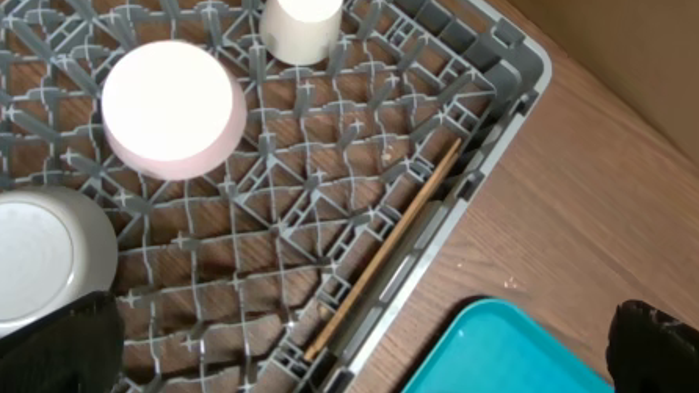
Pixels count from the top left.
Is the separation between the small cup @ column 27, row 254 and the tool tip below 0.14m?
No
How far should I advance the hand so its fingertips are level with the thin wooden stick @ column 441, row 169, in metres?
0.373
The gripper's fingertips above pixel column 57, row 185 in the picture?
No
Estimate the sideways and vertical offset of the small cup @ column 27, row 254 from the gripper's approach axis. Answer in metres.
left: 0.237; down: 0.154
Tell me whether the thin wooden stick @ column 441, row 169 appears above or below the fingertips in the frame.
Above
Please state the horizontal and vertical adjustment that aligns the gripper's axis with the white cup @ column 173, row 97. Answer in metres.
left: 0.153; down: 0.074
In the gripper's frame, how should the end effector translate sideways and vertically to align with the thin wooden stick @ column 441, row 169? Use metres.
right: 0.073; down: 0.177
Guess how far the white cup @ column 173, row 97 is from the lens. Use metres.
0.400
